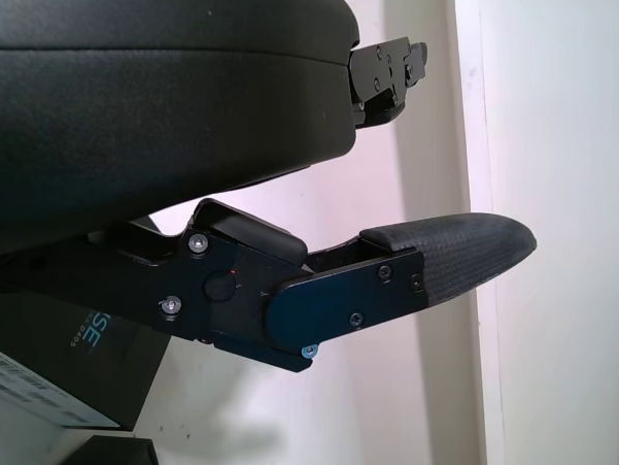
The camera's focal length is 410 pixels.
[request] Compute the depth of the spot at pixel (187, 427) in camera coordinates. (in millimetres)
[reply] ~271 millimetres
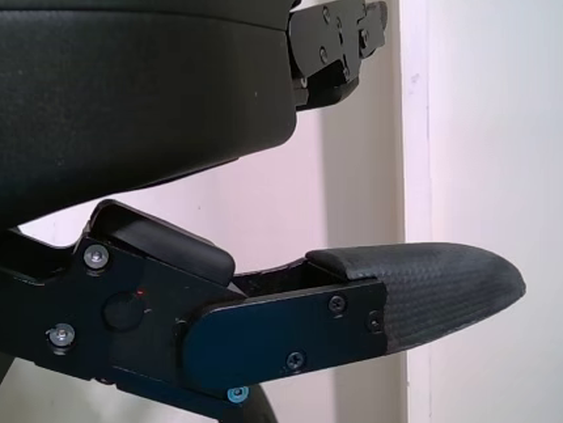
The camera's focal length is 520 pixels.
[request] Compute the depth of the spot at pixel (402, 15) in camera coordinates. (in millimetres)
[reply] ~578 millimetres
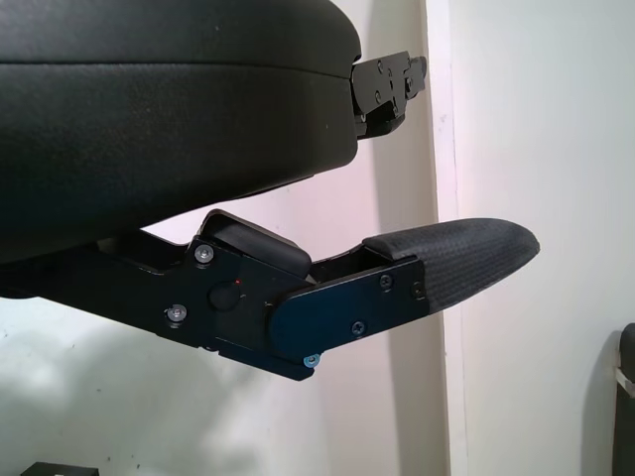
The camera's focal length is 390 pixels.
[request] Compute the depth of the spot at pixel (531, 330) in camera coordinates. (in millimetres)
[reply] ~578 millimetres
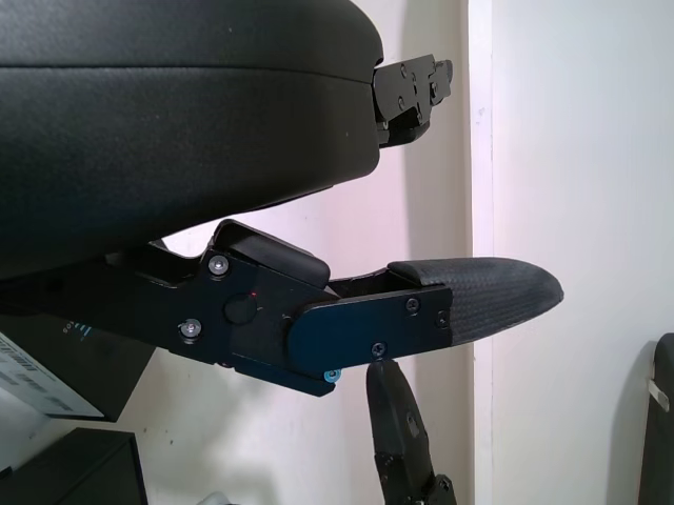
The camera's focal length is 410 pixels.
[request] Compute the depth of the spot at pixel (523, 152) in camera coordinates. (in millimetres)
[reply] ~563 millimetres
